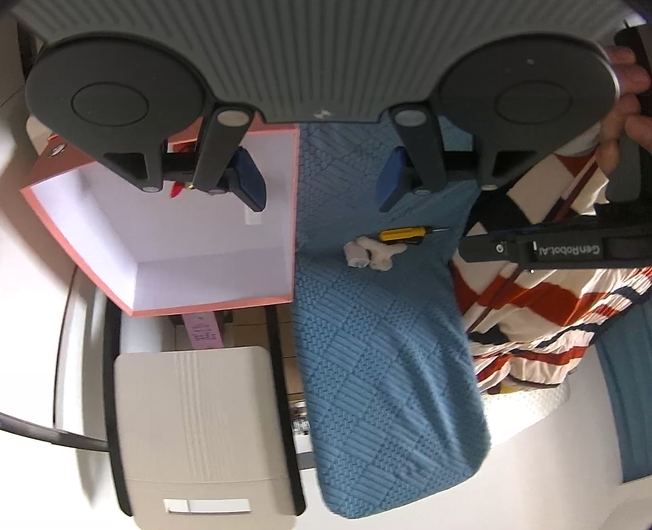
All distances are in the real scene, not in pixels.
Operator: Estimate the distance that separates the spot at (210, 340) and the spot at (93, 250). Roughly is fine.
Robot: Somewhere around 100cm.
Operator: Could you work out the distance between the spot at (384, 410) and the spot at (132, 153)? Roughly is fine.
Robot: That's roughly 49cm.
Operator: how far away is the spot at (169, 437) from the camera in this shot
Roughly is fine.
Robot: Roughly 37cm.
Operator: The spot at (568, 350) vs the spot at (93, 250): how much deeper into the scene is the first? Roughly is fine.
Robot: 74cm, approximately.
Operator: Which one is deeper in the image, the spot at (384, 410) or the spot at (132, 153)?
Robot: I think the spot at (384, 410).
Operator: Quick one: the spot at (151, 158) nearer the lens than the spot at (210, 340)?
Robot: Yes
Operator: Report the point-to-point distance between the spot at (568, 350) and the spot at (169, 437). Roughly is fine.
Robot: It's about 166cm.
